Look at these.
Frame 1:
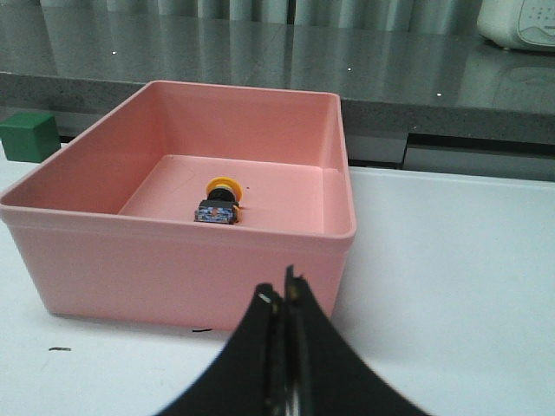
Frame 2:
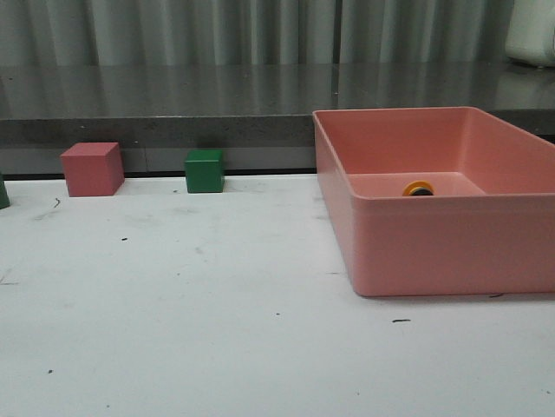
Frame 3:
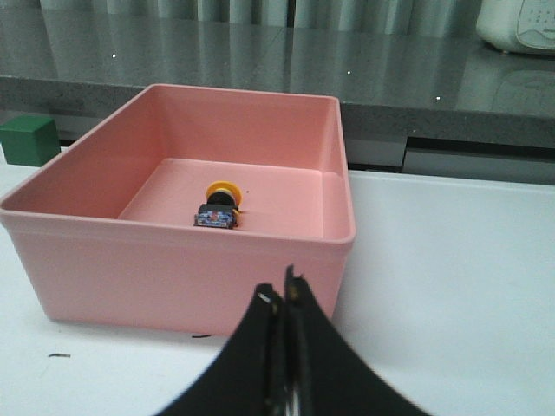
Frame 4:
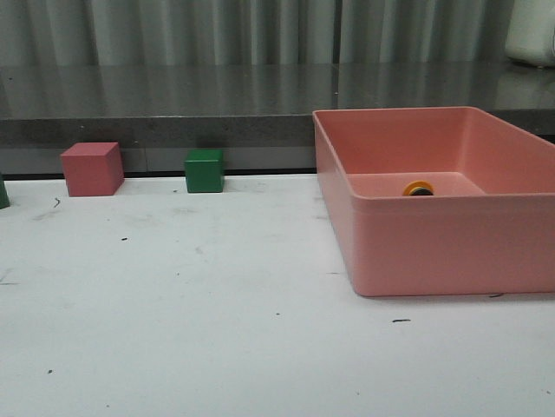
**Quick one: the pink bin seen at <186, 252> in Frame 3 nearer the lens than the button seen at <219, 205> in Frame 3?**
Yes.

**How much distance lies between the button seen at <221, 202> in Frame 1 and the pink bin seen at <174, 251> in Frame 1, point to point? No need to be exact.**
145 millimeters.

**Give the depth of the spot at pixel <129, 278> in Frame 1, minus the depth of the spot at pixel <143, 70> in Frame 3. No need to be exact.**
-324 millimeters.

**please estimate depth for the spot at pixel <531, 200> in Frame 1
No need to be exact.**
533 millimeters.

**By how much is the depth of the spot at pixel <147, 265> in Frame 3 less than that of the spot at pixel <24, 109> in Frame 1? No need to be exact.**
303 millimeters.

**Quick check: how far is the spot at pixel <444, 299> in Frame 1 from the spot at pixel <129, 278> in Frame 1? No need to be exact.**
264 millimeters.

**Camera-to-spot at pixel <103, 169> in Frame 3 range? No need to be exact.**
428 millimeters.

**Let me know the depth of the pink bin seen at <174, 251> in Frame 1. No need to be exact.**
289 millimeters.

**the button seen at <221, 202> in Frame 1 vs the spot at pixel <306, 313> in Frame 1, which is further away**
The button seen at <221, 202> in Frame 1.

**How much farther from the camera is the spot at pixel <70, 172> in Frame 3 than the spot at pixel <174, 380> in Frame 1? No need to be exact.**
78 millimeters.

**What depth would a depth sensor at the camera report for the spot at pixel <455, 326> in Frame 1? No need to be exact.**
349 millimeters.

